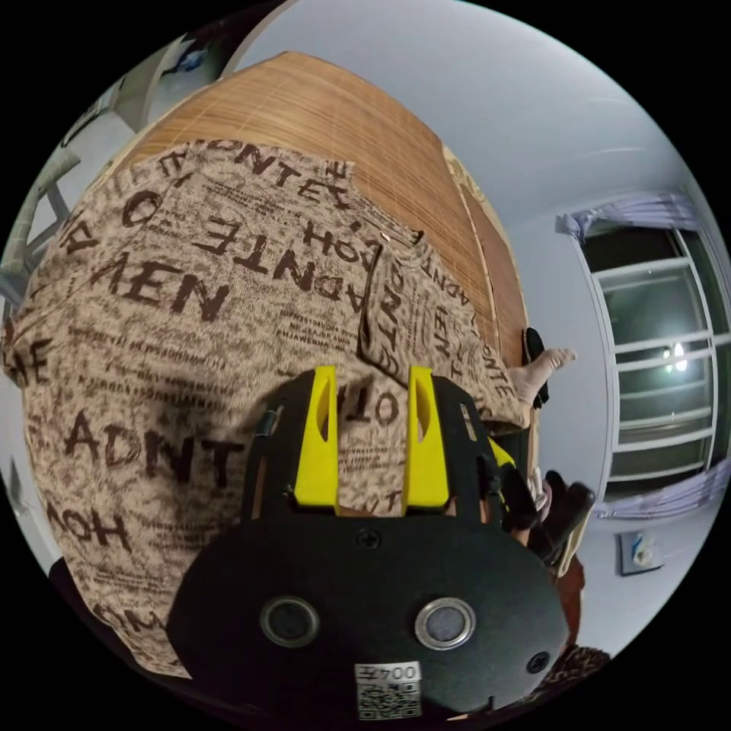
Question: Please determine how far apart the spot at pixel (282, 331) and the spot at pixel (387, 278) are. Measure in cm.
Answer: ~17.0 cm

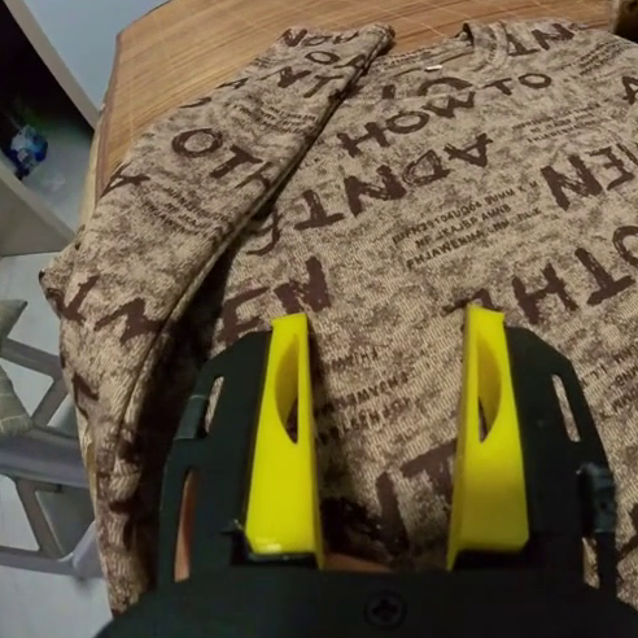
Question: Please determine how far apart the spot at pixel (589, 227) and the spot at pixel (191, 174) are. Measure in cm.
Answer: ~26.5 cm

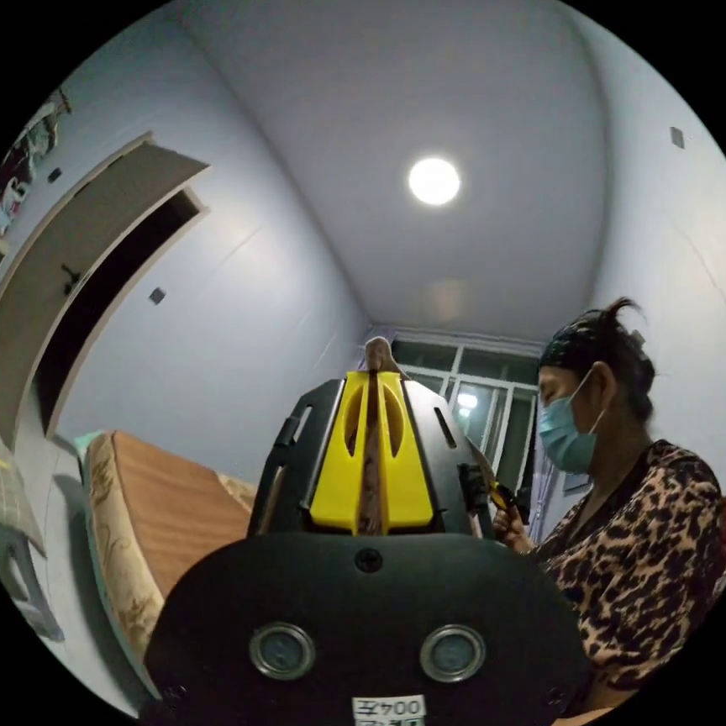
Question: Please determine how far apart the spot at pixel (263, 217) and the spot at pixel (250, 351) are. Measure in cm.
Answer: ~151.0 cm

